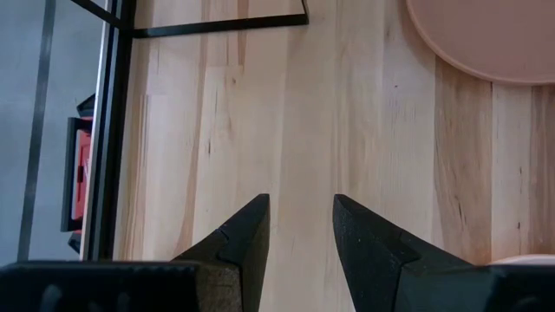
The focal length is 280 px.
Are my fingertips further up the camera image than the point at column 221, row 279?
yes
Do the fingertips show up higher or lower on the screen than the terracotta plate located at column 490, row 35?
lower
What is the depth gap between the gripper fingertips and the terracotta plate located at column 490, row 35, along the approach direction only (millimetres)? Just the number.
162
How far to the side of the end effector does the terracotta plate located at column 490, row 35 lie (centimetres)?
16.9 right
